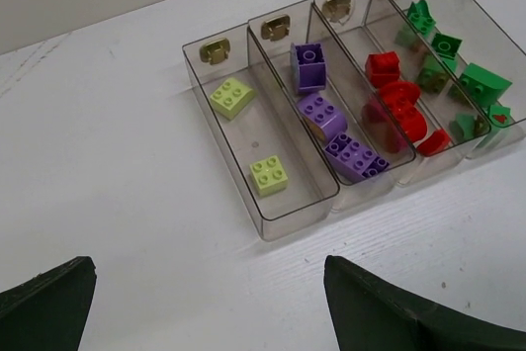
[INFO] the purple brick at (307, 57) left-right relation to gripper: right
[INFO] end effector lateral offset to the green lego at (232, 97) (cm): right: 2.0
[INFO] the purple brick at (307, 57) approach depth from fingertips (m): 0.343
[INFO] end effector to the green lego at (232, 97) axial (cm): 31.1
